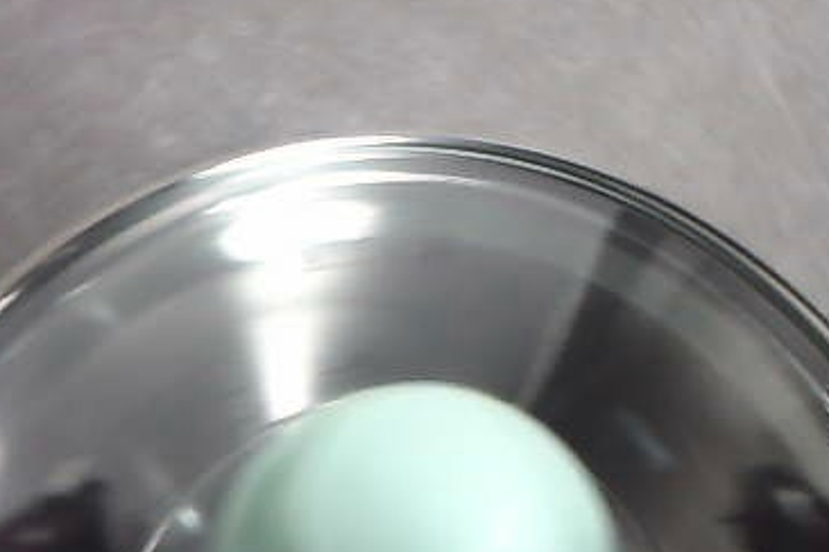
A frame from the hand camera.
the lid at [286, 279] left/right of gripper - Left.
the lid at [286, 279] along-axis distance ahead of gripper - 0.059m.
